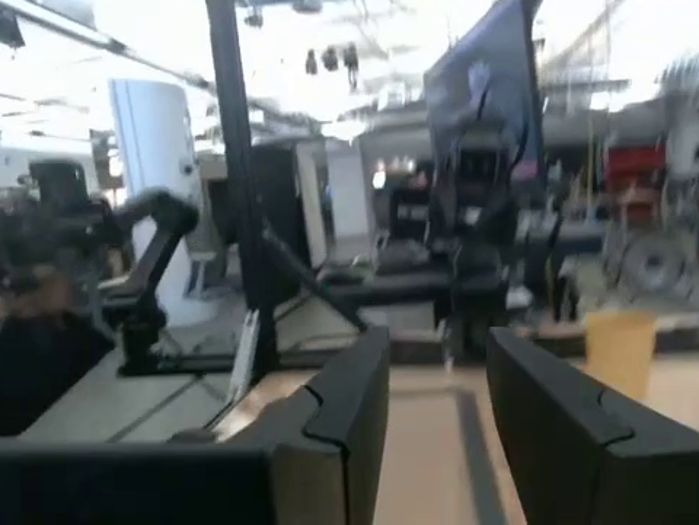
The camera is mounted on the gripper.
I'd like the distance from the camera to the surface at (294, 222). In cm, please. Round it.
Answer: Maybe 396 cm.
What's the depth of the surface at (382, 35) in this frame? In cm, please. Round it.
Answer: About 454 cm from the camera.
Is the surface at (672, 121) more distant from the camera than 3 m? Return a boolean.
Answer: True
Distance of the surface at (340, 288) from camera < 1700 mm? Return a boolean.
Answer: True
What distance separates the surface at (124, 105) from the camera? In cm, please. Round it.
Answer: Somewhere near 371 cm.
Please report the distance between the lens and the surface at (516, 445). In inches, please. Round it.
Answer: Its depth is about 3 in.
